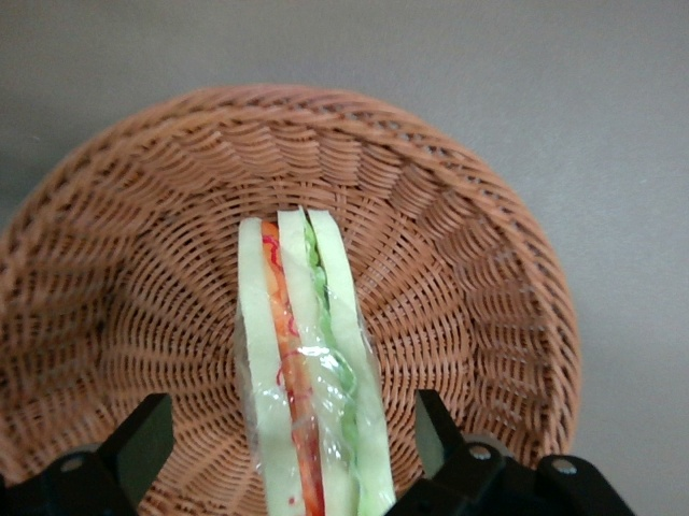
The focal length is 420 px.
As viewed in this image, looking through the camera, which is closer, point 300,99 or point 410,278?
point 300,99

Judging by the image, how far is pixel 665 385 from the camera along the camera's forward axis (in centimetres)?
26.8

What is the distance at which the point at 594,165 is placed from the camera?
0.783 feet

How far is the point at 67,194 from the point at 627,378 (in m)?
0.329

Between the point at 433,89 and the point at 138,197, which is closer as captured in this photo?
the point at 138,197

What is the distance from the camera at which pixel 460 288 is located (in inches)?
9.33

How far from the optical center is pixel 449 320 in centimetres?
23.9

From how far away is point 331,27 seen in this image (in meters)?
0.220

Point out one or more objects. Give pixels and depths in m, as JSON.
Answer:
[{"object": "sandwich", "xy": [308, 323], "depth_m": 0.170}]

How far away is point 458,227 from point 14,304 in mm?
212

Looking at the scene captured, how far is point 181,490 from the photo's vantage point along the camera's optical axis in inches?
10.01

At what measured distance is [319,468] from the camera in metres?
0.148

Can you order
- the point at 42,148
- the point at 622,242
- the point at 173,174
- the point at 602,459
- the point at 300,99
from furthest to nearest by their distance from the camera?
the point at 602,459
the point at 622,242
the point at 42,148
the point at 173,174
the point at 300,99

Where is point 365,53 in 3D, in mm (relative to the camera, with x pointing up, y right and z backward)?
(113, 10, -223)

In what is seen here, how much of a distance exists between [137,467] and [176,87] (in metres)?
0.187

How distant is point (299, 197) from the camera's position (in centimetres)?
22.1

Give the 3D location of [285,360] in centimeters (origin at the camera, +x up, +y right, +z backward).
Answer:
(-3.7, -2.4, -16.1)

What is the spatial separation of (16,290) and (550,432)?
0.261 m
